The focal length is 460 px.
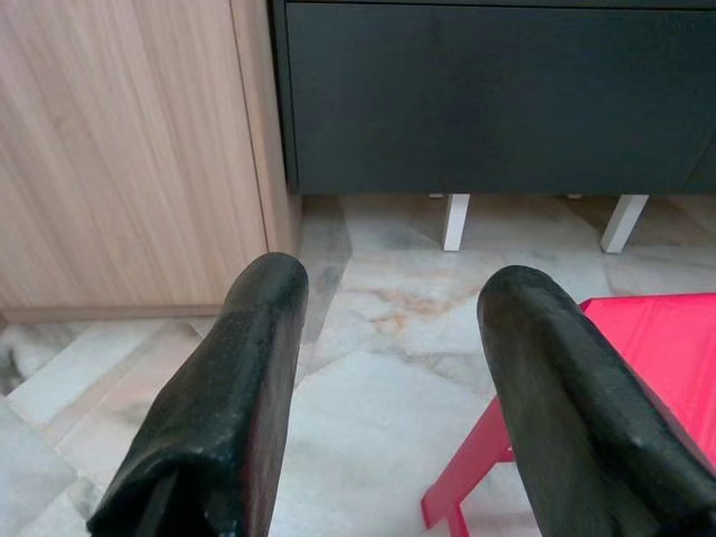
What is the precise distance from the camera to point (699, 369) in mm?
299

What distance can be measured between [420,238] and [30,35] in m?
0.849

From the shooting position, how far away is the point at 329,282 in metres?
1.019

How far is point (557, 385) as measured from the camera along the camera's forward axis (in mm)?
68

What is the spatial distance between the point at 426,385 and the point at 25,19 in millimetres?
765

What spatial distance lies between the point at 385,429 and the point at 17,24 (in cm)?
73.4

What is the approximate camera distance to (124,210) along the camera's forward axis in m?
0.686

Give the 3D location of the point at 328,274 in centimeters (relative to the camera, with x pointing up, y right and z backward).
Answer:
(-1.2, -7.6, -103.9)

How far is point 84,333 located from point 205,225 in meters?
0.392

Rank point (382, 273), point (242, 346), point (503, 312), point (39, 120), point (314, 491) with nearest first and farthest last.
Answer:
point (242, 346)
point (503, 312)
point (39, 120)
point (314, 491)
point (382, 273)

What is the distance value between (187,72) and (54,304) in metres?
0.522

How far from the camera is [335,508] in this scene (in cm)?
65.1

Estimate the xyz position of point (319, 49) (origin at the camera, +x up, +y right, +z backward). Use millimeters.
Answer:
(342, -66, -701)

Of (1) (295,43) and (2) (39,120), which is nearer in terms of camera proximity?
(2) (39,120)

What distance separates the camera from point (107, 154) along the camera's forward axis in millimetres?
624

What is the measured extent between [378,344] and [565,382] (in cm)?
83.2

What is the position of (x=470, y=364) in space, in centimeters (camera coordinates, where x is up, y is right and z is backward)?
(-17.9, 20.5, -85.5)

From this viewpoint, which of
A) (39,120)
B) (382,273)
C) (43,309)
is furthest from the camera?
(382,273)

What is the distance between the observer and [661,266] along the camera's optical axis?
3.562 feet

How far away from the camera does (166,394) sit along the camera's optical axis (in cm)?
6.2

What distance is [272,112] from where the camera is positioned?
70.9 cm

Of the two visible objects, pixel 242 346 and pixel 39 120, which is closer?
pixel 242 346
